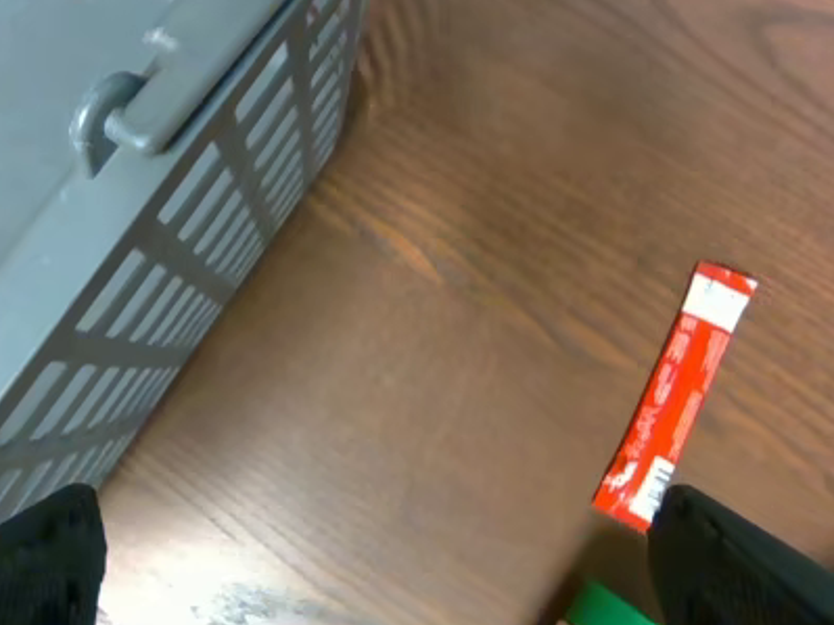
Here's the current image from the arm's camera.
Would the gripper be described as being to the right of the gray basket at x=24, y=99?
a) No
b) Yes
Answer: b)
Going by the image alone, is the barcode at x=665, y=467 on the right or the left of the gray basket at x=24, y=99?
a) left
b) right
Answer: b)
If the camera-carrying gripper advances 0.49 m, do the fingertips travel past the point even with the barcode at x=665, y=467?
a) Yes
b) No
Answer: a)
To bring the gray basket at x=24, y=99 over to the barcode at x=665, y=467, does the robot need to move it down or up in the image?
a) down
b) up
Answer: a)
